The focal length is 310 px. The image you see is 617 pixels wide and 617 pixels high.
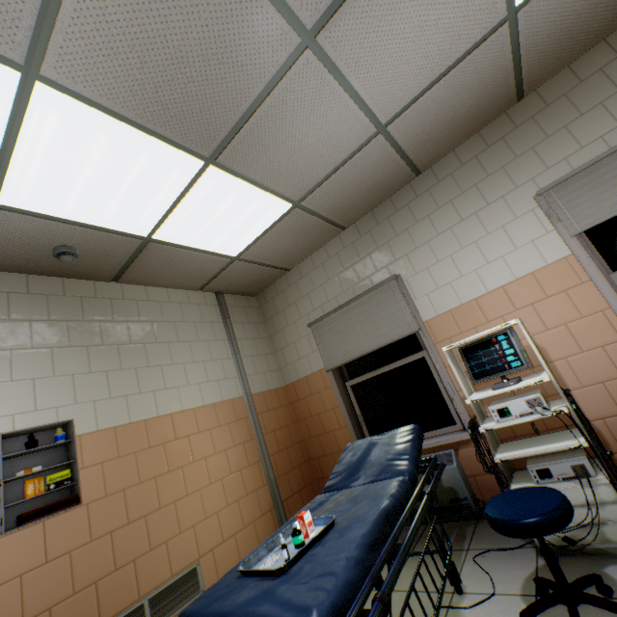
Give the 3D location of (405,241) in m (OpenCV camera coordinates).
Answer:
(1.07, -0.74, 3.41)

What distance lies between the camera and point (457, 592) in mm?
2008

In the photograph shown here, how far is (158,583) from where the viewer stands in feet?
7.81

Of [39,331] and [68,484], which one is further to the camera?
[39,331]

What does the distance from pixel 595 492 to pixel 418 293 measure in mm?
1988

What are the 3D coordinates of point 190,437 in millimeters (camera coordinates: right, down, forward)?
(-1177, 1283, 3074)

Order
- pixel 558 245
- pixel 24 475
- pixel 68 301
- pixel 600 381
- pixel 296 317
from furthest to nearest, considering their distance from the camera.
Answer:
pixel 296 317 → pixel 68 301 → pixel 558 245 → pixel 600 381 → pixel 24 475

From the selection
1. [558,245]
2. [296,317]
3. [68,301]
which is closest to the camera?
[558,245]

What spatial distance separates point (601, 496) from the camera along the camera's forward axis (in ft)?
6.15

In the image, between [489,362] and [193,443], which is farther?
[193,443]

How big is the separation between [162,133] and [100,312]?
1.89 metres

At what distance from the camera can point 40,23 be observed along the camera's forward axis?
4.40 ft

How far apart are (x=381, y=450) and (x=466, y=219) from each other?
2.32 metres

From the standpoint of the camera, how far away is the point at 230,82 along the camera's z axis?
181cm

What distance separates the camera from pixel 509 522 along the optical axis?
5.20 ft

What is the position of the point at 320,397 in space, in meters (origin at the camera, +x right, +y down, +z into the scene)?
(0.16, 1.15, 3.99)

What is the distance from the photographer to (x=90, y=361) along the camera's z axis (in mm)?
2729

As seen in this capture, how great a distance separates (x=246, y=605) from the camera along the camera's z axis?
3.84 feet

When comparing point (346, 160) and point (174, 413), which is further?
point (174, 413)

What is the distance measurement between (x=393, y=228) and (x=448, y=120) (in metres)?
1.12

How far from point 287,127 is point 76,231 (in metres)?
1.83

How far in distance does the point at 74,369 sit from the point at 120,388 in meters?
0.39

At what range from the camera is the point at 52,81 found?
5.04ft
